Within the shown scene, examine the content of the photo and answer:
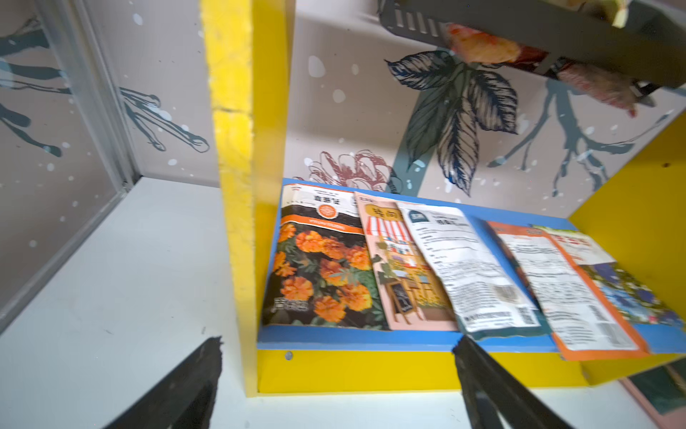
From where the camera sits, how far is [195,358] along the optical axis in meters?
0.081

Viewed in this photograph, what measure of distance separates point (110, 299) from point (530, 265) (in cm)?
53.6

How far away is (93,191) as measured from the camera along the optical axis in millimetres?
435

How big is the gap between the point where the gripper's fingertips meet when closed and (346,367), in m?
0.249

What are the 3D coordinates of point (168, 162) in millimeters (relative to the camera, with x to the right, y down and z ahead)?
(-354, -92, 503)

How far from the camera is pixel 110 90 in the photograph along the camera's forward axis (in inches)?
16.01

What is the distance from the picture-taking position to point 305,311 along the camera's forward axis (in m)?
0.196

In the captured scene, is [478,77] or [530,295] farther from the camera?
[478,77]

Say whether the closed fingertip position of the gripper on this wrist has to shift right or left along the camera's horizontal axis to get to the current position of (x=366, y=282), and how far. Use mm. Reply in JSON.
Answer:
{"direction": "right", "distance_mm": 26}

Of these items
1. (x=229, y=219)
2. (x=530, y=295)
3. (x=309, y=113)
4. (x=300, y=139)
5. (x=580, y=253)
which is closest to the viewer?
(x=229, y=219)

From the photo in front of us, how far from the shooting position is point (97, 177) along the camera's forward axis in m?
0.440

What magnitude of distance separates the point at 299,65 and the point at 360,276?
35.6 cm

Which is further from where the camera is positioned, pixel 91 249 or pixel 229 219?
pixel 91 249

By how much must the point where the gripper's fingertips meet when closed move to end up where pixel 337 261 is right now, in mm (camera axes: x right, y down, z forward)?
(-2, -2, 146)

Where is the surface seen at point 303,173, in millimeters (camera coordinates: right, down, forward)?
(-80, -76, 544)

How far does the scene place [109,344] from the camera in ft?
0.906

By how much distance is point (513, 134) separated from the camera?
0.529 metres

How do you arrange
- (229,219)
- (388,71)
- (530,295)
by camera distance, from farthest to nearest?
(388,71)
(530,295)
(229,219)

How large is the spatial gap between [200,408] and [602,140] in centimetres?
82.8

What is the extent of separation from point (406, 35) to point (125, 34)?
0.424 metres

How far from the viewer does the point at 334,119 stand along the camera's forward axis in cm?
47.7

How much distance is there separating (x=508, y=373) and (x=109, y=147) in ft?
2.026

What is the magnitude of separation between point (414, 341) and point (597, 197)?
16.11 inches

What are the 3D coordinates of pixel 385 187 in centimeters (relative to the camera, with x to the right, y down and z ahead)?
(11.3, -5.1, 58.3)

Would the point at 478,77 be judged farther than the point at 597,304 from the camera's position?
Yes

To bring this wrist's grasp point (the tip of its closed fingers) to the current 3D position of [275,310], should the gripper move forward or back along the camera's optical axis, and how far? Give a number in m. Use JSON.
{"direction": "forward", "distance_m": 0.097}

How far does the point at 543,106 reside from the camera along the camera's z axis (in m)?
0.494
